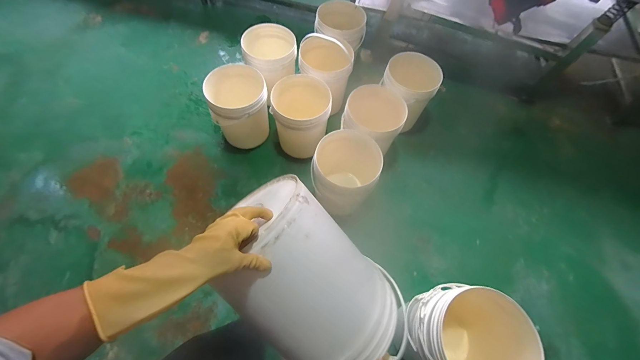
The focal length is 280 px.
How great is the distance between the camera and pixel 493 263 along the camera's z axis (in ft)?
4.868

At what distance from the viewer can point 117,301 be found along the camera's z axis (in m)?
0.357

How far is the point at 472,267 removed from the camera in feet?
4.816

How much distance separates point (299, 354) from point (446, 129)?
1746 mm

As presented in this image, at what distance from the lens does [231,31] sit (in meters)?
2.252

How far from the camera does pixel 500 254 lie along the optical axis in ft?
4.954

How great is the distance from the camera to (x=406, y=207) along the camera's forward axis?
1.554m

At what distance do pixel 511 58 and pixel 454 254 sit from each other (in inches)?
60.62

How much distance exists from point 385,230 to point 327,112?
0.711 meters

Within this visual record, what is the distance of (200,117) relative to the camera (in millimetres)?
1800

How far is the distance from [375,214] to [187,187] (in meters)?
1.102

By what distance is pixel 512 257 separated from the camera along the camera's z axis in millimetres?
1507

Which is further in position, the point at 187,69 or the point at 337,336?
the point at 187,69

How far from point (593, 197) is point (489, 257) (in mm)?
956

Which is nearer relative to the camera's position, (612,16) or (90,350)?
(90,350)

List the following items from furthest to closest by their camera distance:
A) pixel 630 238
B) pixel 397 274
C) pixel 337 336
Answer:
pixel 630 238, pixel 397 274, pixel 337 336

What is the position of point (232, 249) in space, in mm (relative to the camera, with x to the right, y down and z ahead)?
(-137, 109, 433)

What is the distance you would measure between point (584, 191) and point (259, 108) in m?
2.105

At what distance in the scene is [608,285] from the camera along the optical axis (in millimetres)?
1418

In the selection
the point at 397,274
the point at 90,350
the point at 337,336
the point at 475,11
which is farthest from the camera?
the point at 475,11

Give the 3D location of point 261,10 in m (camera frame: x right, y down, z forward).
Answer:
(-0.478, -1.377, 2.251)

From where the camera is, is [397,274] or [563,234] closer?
[397,274]

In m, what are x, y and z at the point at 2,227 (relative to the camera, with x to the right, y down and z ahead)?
(-1.661, 0.248, 1.448)
